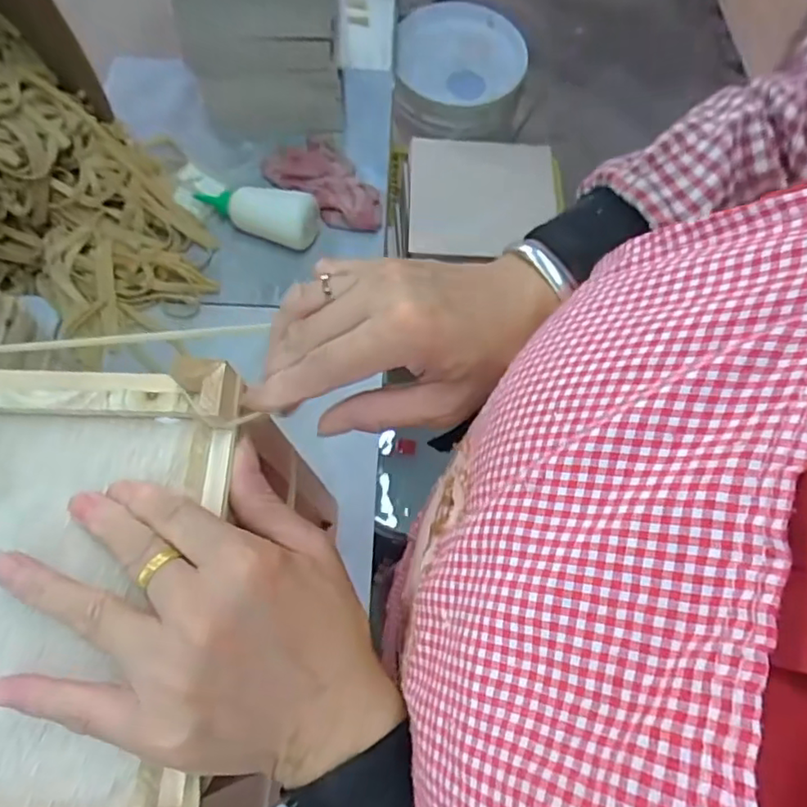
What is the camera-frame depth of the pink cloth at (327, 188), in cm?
77.4
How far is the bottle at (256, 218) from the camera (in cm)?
72.4
